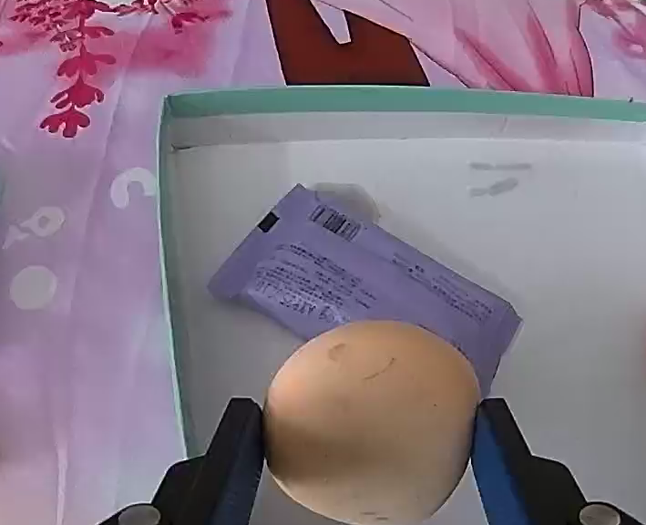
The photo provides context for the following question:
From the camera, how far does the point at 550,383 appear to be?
20.4 cm

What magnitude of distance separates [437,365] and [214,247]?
4.80 inches

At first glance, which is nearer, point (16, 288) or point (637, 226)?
point (16, 288)

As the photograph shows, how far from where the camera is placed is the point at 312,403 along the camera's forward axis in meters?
0.108

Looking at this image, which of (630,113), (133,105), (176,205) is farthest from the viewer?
(630,113)

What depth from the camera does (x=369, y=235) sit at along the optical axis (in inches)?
8.29

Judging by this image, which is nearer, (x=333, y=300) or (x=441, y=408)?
(x=441, y=408)

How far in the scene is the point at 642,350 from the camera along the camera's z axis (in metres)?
0.220

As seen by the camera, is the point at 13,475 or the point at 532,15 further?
the point at 532,15

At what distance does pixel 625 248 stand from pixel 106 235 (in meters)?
0.241

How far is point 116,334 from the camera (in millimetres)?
187

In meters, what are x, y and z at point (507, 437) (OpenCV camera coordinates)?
(0.034, 0.032, 0.096)

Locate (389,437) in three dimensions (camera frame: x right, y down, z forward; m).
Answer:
(0.013, 0.035, 0.107)

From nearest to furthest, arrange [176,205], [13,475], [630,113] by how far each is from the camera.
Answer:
[13,475] → [176,205] → [630,113]

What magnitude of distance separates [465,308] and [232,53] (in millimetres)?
183

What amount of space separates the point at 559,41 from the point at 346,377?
348 mm

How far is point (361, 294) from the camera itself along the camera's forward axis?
19.1 cm

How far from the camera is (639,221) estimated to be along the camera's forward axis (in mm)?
266

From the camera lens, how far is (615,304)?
23.2cm

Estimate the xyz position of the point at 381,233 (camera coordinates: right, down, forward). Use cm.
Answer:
(2.2, -1.1, 21.3)

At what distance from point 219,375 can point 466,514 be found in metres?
0.096

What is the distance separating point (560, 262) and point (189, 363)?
16.7cm

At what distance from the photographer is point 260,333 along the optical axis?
19.6cm
